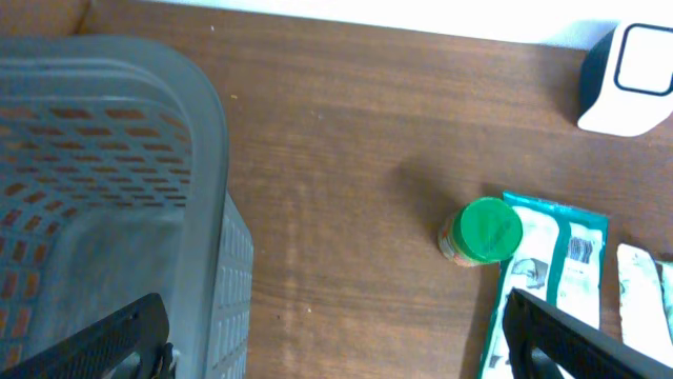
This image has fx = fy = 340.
> Based on this wrist cam shot, is the grey basket @ (122, 225) left of where the TCP is now?
Yes
> Identify whether the jar @ (480, 236) is left or right of the gripper in the image.
Right
> 0.4 metres forward along the gripper axis — would that still leave it short of the jar @ (480, 236)?
No
> 0.4 metres forward along the gripper axis — would that still leave it short of the grey basket @ (122, 225)?
No
